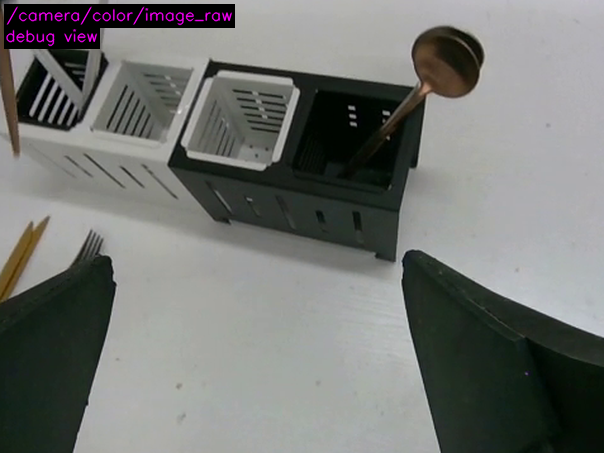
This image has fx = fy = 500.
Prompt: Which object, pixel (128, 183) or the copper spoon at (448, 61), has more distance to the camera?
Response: Pixel (128, 183).

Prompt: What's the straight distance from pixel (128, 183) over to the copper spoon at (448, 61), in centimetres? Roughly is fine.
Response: 32 cm.

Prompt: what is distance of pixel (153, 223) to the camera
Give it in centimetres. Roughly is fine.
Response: 53 cm.

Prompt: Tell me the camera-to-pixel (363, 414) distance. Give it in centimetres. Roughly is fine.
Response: 44 cm.

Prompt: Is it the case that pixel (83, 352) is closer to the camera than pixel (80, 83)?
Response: Yes.

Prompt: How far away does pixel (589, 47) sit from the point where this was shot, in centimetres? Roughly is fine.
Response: 53 cm.

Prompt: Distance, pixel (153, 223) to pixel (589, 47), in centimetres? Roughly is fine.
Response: 49 cm.

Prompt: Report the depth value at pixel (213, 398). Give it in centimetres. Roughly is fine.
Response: 46 cm.

